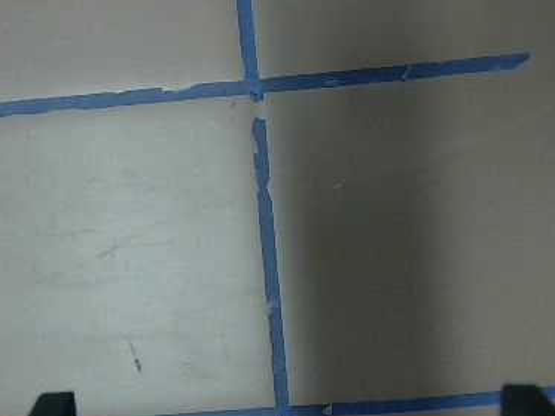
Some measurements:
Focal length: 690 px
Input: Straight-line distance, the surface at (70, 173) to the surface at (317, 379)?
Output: approx. 23.4 centimetres
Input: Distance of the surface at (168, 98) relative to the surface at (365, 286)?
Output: approx. 19.5 centimetres
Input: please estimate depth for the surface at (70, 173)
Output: approx. 47.7 centimetres
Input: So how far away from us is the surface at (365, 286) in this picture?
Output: approx. 51.0 centimetres
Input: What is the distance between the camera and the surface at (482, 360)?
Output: approx. 52.8 centimetres
